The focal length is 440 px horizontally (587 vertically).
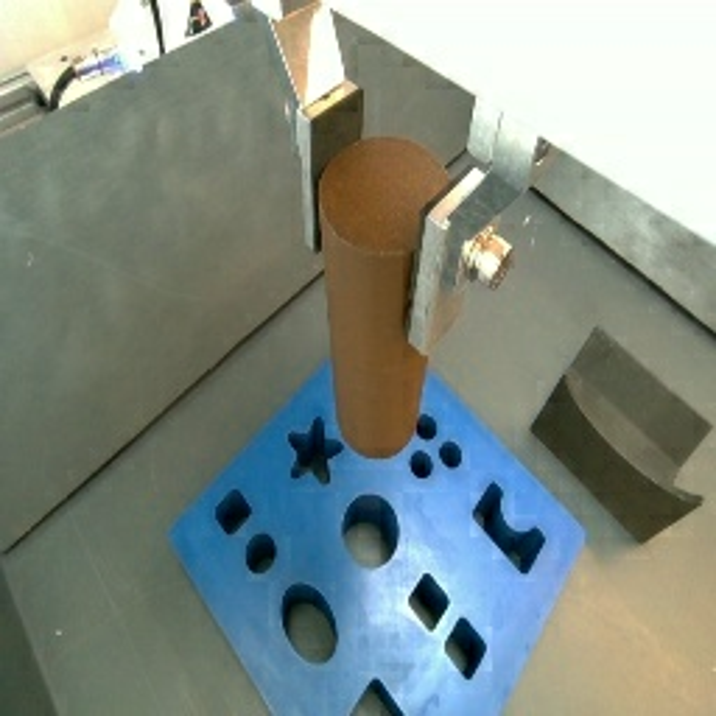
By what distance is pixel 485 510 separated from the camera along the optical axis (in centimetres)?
37.0

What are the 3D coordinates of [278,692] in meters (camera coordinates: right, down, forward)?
(-0.046, 0.162, 0.283)

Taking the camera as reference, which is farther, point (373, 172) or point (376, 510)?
point (376, 510)

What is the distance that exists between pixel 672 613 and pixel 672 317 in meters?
0.260

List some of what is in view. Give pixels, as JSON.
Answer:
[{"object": "blue block", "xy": [390, 560]}]

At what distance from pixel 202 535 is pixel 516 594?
0.232 metres

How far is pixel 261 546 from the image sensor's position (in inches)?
13.35

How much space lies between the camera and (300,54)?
0.419 feet

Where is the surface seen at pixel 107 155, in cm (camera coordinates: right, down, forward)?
(-20.5, -13.1, 36.8)

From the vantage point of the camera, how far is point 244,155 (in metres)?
0.433

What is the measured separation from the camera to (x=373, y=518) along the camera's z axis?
36.9cm

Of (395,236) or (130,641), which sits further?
(130,641)

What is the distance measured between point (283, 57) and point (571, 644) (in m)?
0.382

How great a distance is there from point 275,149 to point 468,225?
384 mm

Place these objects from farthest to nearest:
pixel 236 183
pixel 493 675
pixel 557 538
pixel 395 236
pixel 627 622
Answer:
pixel 236 183
pixel 627 622
pixel 557 538
pixel 493 675
pixel 395 236

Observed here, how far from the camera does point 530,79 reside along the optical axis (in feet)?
0.234

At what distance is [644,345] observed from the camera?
0.481 m

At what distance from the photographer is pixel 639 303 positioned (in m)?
0.507
